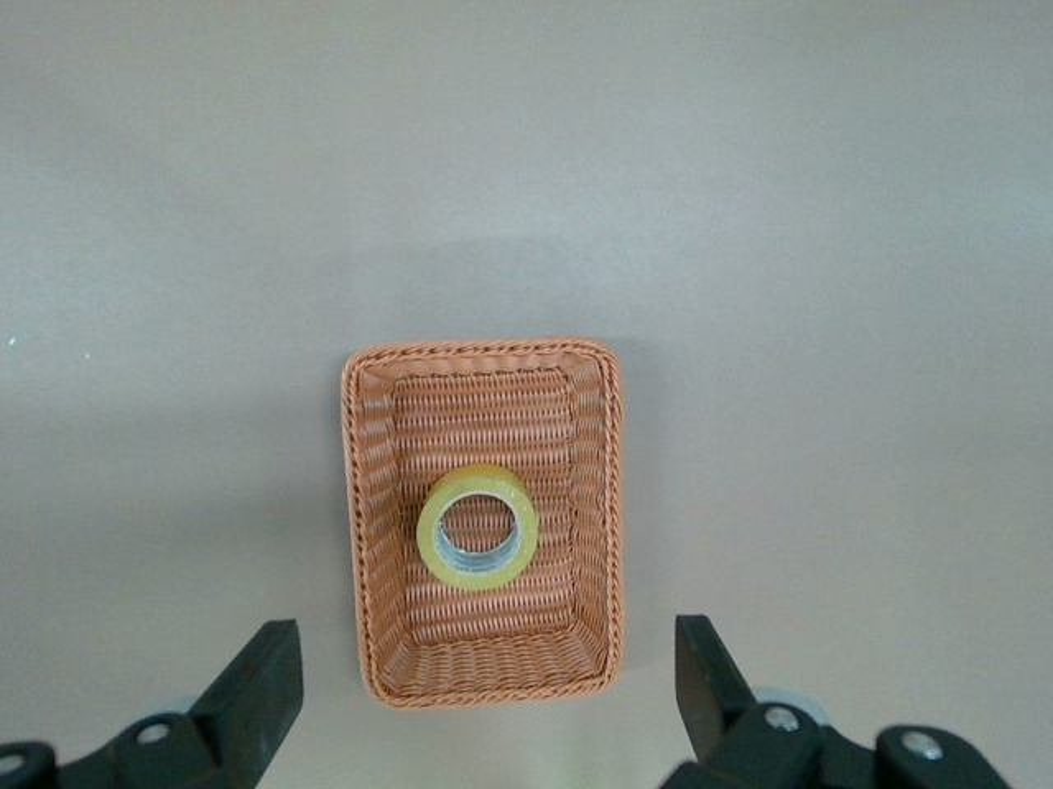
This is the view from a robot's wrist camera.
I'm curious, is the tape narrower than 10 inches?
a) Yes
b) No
a)
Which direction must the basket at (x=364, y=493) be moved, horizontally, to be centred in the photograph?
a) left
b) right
b)
